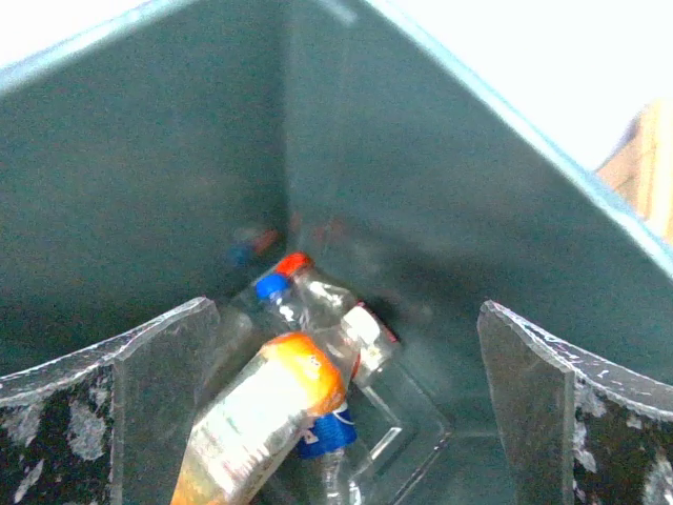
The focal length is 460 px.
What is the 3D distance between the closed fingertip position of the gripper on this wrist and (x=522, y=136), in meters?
0.104

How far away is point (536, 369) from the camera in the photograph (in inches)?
3.81

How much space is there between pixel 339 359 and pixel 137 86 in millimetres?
236

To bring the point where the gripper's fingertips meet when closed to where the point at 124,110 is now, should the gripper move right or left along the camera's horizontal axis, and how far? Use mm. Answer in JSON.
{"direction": "left", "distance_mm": 97}

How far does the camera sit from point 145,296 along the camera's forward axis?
0.340 m

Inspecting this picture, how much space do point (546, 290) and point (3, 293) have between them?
10.69 inches

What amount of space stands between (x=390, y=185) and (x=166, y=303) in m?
0.212

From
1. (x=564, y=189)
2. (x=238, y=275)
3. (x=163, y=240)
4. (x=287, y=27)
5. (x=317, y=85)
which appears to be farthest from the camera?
(x=238, y=275)

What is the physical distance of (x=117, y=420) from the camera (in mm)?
93

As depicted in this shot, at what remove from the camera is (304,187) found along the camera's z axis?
0.358 meters

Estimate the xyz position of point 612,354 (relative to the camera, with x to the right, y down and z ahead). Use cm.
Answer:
(13.2, 4.8, 20.7)

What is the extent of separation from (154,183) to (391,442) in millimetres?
305

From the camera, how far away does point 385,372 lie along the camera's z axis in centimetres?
42.9

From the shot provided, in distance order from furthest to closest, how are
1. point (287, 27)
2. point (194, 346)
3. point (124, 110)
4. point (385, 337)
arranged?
1. point (385, 337)
2. point (287, 27)
3. point (124, 110)
4. point (194, 346)

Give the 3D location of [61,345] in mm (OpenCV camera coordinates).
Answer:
(-178, 60, 303)

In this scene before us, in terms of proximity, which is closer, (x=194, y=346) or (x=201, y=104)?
(x=194, y=346)

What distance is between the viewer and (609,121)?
0.480 meters

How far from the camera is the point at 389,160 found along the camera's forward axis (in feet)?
0.840

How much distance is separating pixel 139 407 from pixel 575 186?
0.168 m

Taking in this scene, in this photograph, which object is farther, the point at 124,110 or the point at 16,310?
the point at 16,310

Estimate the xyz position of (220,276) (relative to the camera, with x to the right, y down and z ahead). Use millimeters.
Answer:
(-102, 21, 407)

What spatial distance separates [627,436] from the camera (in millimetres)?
63

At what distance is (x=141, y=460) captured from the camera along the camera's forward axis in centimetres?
10.3

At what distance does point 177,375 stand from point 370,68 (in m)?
0.169

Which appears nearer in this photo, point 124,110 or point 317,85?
point 124,110

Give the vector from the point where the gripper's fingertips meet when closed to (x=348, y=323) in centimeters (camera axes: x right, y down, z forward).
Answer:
(0.7, 4.2, 23.9)

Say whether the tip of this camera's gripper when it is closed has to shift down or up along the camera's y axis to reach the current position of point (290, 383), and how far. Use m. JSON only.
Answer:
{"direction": "down", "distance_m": 0.071}
